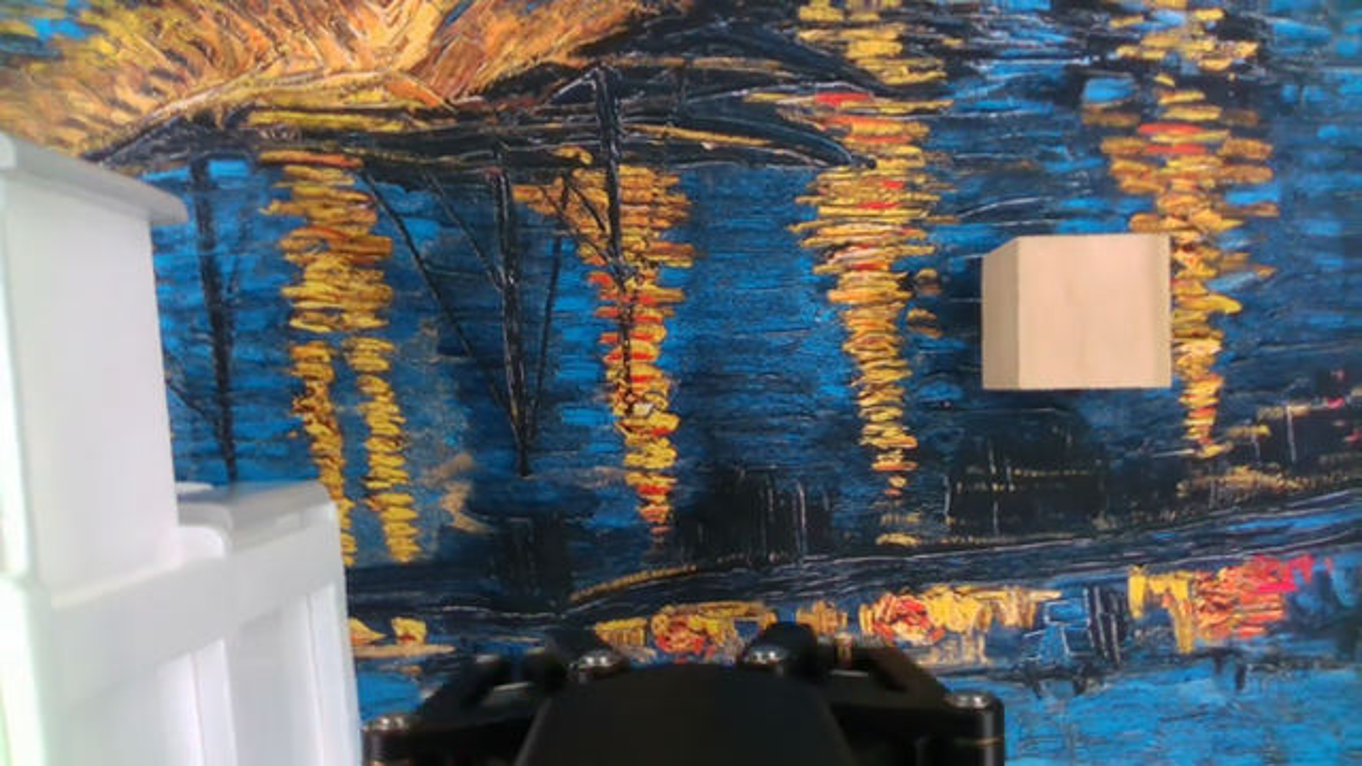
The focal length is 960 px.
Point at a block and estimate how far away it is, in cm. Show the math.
Pixel: (1075, 286)
Endpoints: (982, 311), (1169, 311)
Size in pixels = 1169 - 982 = 187 px
Physical size ≈ 7.4 cm
Distance = focal length × physical size / size in pixels = 960 × 7.4 / 187 = 38.0 cm
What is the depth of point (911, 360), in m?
0.44
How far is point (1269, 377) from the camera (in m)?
0.43
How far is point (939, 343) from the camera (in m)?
0.44
